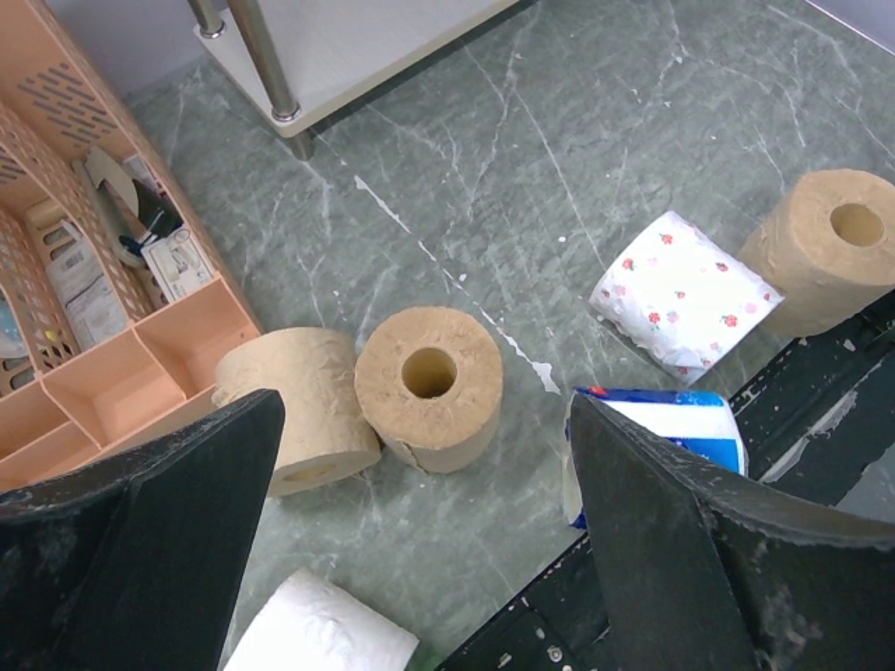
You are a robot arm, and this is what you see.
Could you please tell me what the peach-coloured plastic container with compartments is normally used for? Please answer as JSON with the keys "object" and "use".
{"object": "peach-coloured plastic container with compartments", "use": "storing and organising small items"}
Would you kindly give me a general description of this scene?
Several paper rolls, some plain brown and others white or in printed wrapping, are spread over a grey marbled surface. A peach-coloured plastic organiser holding small items is on the left, and part of a pale shelf with metal legs is at the top. Dark gripper fingers reach in from the bottom of the view.
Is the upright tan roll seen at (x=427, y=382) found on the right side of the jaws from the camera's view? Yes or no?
no
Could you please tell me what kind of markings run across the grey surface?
The grey surface has thin, pale, marble-like veins running across it.
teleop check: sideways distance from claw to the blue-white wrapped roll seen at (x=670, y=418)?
Estimate: 158 mm to the right.
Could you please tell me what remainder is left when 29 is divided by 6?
The remainder is 5.
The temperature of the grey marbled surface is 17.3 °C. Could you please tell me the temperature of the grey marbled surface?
The temperature of the grey marbled surface is 17.3 °C.
